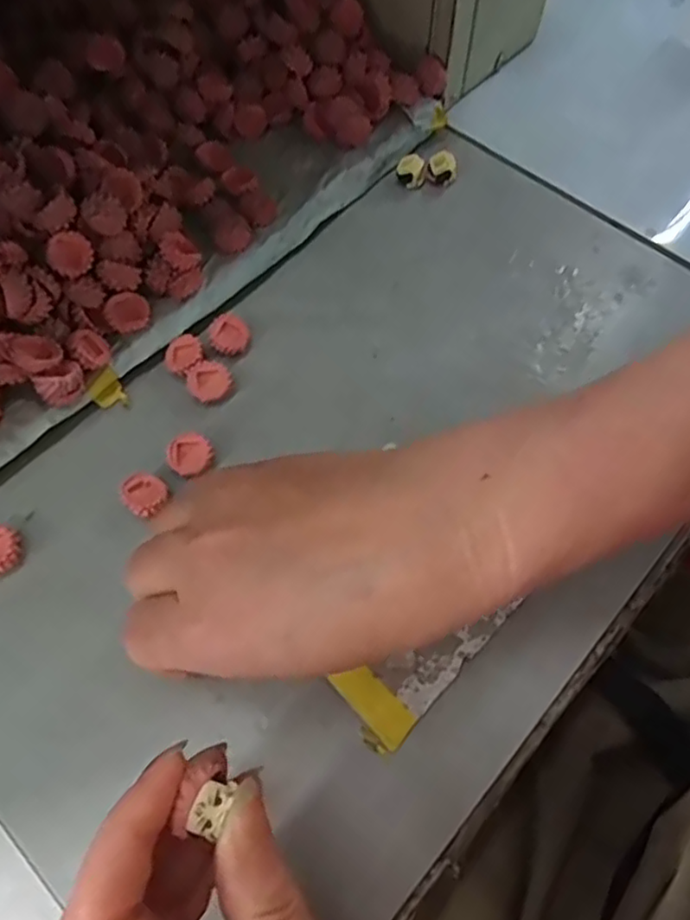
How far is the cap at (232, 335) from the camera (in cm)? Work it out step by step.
Edges: (229, 312), (229, 357)
Actual size ≈ 2.2 cm
Apparent size = 357 - 312 = 45 px
Focal length ≈ 640 px
Distance = focal length × actual size / apparent size = 640 × 2.2 / 45 = 31.3 cm
